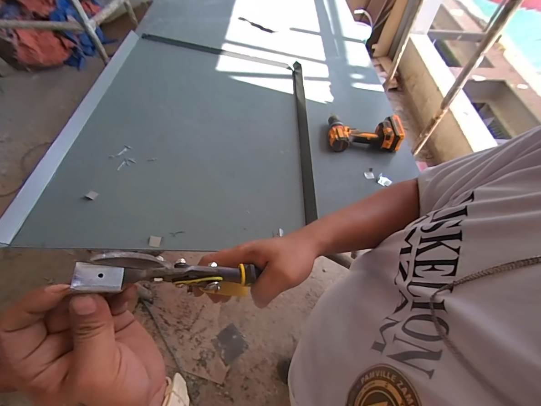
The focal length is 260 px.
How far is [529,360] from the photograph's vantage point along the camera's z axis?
145 mm

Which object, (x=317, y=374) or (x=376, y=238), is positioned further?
(x=376, y=238)

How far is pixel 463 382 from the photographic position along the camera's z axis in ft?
0.544

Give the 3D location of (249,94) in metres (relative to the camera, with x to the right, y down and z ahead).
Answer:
(-0.085, -0.445, 1.056)

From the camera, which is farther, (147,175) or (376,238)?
(147,175)

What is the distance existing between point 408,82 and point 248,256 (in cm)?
256.7

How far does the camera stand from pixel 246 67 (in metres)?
1.167

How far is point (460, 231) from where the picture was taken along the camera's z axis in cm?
23.5

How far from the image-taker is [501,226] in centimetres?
20.7

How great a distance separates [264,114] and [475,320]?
0.932 m

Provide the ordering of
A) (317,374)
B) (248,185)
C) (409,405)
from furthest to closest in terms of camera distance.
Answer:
(248,185)
(317,374)
(409,405)

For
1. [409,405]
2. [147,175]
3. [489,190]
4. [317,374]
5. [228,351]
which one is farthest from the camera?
[228,351]

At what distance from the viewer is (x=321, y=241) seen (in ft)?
1.033

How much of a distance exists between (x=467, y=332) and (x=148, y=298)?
150.6 cm

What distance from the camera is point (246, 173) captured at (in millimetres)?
912

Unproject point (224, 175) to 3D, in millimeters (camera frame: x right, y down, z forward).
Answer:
(-161, -97, 907)

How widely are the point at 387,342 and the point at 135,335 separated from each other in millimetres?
230

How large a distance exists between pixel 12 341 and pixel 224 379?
127.1cm

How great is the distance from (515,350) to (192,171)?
85.6 centimetres

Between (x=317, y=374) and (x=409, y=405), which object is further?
(x=317, y=374)

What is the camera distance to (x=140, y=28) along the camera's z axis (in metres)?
1.411

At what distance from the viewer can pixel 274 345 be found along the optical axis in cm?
129.7

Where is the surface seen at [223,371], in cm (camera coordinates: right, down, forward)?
(-22.4, 80.0, 122.6)
